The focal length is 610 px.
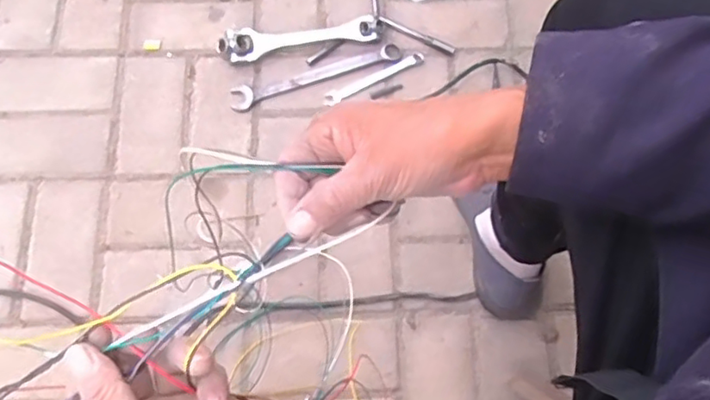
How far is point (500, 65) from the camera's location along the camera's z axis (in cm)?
92.0

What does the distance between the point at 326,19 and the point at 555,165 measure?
697 mm

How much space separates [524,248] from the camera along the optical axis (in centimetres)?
68.9

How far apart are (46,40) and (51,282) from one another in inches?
14.85

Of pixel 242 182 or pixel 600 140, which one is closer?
pixel 600 140

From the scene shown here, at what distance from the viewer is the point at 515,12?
97.9cm

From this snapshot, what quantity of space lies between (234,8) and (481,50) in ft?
1.292

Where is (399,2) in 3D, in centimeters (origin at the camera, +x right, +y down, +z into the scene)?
(7.1, -31.8, 97.3)

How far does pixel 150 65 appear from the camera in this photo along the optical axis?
0.929 m

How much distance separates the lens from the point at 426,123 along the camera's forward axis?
328 mm

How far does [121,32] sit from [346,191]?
76.1cm

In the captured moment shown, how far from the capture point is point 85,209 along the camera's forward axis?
0.860 meters

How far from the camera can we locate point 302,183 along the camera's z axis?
35.4 cm

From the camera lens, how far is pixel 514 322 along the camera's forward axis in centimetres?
82.0

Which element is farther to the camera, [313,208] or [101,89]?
[101,89]

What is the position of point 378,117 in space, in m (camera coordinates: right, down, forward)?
(0.013, -0.046, 0.339)

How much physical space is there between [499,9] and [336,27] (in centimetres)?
27.1

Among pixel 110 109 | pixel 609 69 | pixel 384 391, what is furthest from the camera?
pixel 110 109

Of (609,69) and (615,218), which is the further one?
(615,218)

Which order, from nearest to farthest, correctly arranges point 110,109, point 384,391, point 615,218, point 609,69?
point 609,69, point 615,218, point 384,391, point 110,109

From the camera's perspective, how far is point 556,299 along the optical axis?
85.6cm

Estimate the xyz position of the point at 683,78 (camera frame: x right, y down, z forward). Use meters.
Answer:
(0.172, -0.063, 0.313)

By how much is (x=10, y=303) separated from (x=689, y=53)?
0.838 metres
